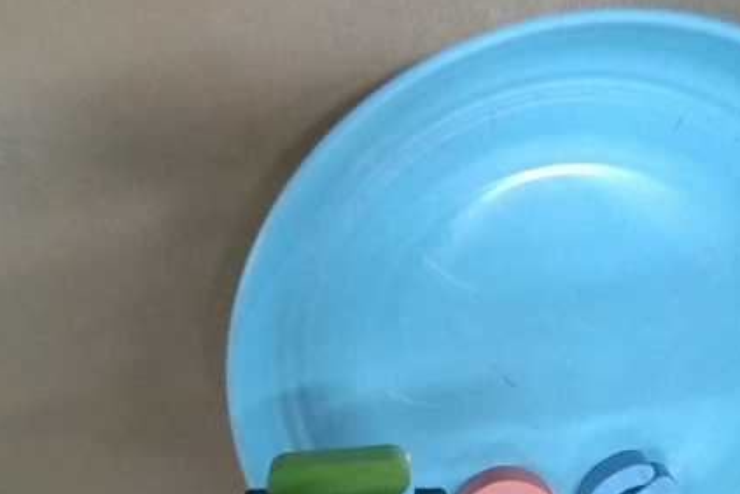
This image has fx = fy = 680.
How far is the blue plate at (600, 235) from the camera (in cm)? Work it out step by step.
Real size ≈ 14.0 cm
Opposite edges: (540, 473), (718, 22)
Apparent size = sqrt((718 - 540)^2 + (473 - 22)^2) = 485 px
Depth = focal length * real size / apparent size = 680 * 14.0 / 485 = 19.6 cm
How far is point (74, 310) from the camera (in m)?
0.205
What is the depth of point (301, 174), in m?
0.166
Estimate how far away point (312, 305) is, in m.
0.196
